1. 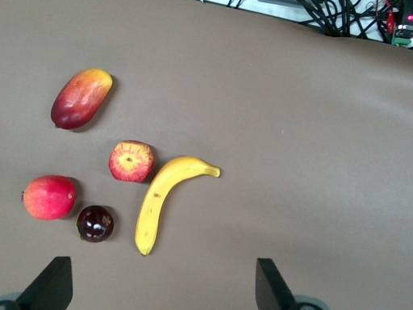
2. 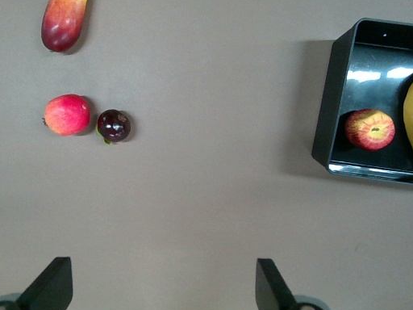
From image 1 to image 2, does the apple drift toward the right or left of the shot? Right.
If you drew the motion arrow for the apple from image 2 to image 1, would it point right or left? Left.
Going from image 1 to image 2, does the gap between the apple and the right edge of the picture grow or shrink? Shrink.
